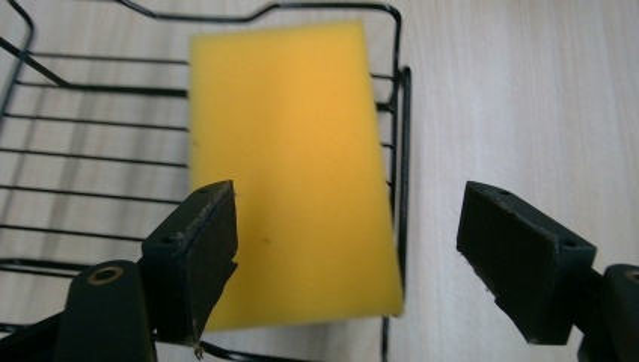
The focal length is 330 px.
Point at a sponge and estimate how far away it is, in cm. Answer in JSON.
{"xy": [291, 168], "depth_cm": 12.5}
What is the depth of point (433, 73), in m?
0.196
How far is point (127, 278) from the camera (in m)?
0.062
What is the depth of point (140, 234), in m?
0.176
